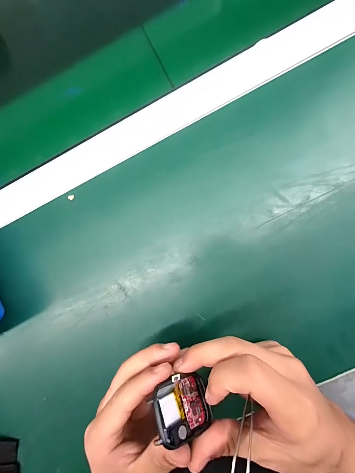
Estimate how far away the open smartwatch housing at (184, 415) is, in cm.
16.7
